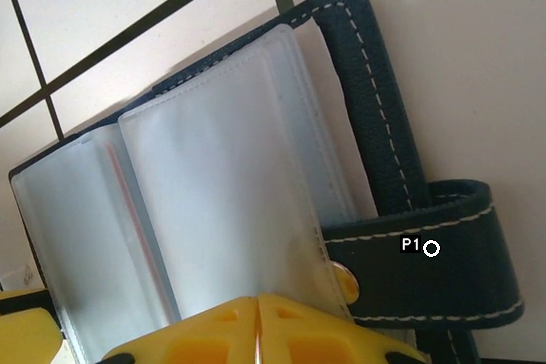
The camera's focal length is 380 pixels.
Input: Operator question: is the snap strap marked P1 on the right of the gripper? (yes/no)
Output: Yes.
